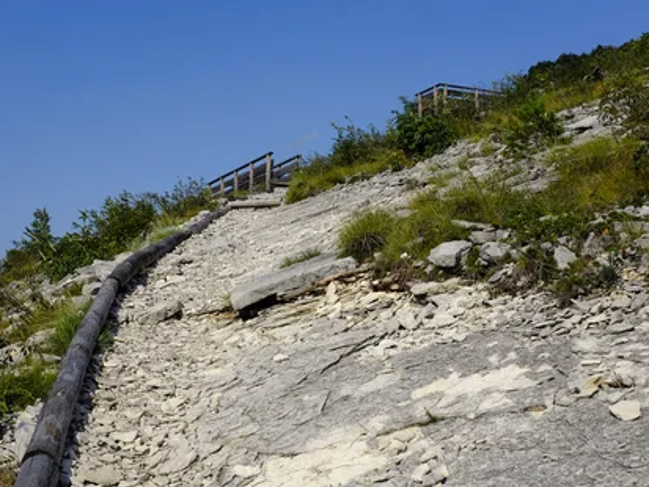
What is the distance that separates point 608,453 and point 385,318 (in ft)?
9.95

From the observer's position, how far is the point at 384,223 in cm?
869

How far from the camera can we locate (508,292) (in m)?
6.37

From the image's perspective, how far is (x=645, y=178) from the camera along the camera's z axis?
7582mm

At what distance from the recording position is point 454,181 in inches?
400

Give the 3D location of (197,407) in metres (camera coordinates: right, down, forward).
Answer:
(-1.19, 1.53, 6.27)

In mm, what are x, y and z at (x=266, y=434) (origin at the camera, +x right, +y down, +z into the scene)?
(-467, 1525, 5417)

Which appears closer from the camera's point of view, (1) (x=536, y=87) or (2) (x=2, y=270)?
(2) (x=2, y=270)

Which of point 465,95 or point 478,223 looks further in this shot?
point 465,95

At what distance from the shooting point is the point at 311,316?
24.9 ft

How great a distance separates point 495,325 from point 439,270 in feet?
4.66

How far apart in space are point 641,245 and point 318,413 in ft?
10.3

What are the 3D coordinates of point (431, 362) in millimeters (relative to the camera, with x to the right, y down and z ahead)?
(865, 969, 5655)

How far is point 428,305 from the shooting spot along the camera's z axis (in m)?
6.70

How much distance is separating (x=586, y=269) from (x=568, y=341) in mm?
1041

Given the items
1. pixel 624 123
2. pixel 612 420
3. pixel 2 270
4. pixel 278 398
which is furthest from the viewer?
pixel 2 270

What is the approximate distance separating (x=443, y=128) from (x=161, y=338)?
11.0 meters

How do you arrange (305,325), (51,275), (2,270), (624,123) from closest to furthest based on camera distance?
1. (305,325)
2. (624,123)
3. (51,275)
4. (2,270)

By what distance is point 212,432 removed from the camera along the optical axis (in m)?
5.70

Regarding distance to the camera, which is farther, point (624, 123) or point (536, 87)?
point (536, 87)

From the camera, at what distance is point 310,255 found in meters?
9.46

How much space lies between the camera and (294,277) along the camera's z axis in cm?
837

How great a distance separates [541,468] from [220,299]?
19.3ft
